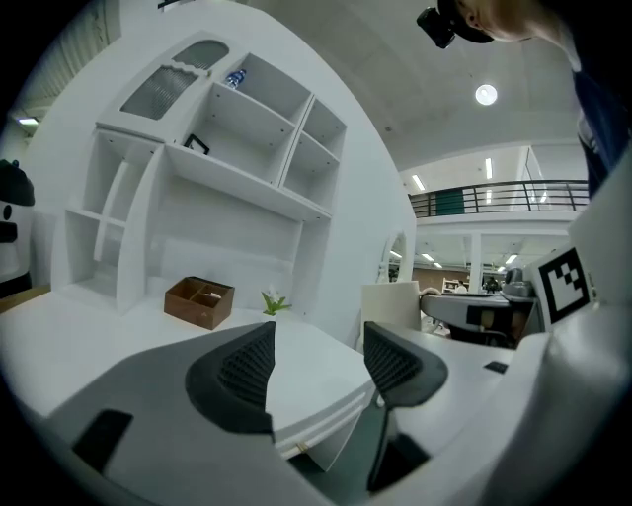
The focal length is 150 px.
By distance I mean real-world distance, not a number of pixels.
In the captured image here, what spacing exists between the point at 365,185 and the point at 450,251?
5289 mm

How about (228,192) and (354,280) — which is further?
(354,280)

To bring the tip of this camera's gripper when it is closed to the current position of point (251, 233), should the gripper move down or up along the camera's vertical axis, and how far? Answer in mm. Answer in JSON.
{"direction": "up", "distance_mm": 143}

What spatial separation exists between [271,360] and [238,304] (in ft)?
2.220

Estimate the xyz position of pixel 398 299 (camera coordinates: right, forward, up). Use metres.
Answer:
(0.099, 0.164, -0.059)

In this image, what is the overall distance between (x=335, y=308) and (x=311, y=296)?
17.49 inches

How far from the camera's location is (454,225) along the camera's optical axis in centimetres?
298.0

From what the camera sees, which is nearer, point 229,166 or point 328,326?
point 229,166

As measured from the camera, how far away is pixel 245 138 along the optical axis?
0.607m

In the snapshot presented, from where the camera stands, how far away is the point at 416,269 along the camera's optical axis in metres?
6.323

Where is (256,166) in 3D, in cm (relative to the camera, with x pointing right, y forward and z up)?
(-30.7, 66.5, 43.3)

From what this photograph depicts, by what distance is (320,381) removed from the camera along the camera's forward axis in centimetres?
28.1

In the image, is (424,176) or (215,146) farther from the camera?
(424,176)

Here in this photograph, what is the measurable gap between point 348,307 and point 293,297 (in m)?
0.551

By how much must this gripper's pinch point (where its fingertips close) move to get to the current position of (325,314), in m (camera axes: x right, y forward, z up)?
(0.050, 0.865, -0.378)

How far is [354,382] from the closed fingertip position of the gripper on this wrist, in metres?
0.330

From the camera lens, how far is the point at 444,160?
3257 mm

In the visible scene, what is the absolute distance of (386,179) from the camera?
1.472m

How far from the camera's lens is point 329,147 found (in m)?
0.825

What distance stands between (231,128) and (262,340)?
88.7 cm

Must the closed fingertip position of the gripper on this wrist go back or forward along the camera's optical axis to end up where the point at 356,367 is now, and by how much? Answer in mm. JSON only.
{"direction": "forward", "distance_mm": 250}

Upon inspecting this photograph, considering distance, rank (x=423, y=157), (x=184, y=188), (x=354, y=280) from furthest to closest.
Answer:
(x=423, y=157) → (x=354, y=280) → (x=184, y=188)

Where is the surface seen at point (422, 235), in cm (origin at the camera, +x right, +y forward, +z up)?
(304.2, 378.6, 46.9)

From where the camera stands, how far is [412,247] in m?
2.004

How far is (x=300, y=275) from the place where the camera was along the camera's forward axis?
772mm

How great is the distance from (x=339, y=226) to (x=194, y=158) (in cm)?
87.0

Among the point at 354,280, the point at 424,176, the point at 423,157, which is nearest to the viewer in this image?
the point at 354,280
